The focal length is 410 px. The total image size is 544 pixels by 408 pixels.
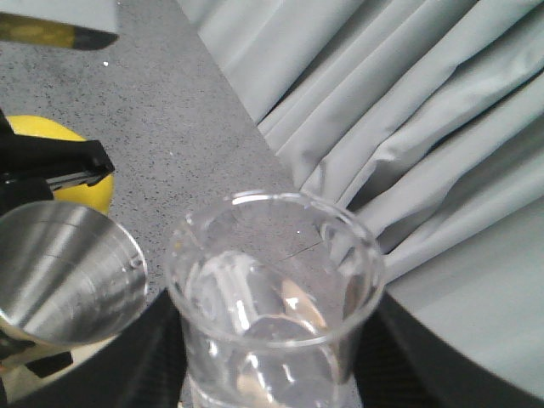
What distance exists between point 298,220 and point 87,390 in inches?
2.53

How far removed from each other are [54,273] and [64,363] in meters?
0.04

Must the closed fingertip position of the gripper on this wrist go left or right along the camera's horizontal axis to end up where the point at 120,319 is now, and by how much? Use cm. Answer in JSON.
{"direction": "left", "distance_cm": 4.7}

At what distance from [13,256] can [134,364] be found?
2.61 inches

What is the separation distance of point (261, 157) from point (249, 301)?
435mm

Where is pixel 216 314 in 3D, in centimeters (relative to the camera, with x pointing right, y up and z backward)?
(-2.0, -4.1, -14.4)

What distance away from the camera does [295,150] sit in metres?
0.58

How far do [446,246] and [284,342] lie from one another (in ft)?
1.44

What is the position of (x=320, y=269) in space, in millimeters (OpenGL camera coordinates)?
(14, -22, -124)

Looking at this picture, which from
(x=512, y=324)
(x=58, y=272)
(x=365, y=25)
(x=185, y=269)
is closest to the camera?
(x=185, y=269)

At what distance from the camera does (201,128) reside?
0.51 m

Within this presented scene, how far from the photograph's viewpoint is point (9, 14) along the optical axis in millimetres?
118

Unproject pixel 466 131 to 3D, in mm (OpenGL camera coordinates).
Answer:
(205, 68, -450)

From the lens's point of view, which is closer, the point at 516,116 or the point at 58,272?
the point at 58,272

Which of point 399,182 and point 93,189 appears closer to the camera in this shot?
point 93,189

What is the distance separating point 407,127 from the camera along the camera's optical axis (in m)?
0.47

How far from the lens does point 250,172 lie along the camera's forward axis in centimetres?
53.0

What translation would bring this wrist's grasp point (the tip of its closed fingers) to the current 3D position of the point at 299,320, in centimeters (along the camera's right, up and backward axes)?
(0.7, -0.9, -1.9)

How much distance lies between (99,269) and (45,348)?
0.03m

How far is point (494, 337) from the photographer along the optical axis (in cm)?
47.6

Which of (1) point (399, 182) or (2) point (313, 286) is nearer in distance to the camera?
(2) point (313, 286)

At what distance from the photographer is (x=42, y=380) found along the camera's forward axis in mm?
152

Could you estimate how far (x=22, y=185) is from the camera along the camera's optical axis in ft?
0.50

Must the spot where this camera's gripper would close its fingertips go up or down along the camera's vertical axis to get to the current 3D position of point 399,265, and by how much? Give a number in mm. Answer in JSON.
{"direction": "down", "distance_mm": 54}

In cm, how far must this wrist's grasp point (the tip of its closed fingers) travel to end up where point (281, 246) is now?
1.9

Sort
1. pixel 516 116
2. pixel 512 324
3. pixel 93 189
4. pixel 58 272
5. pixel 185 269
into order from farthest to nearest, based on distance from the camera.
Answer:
pixel 512 324
pixel 516 116
pixel 93 189
pixel 58 272
pixel 185 269

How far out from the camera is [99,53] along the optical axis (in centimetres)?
45.9
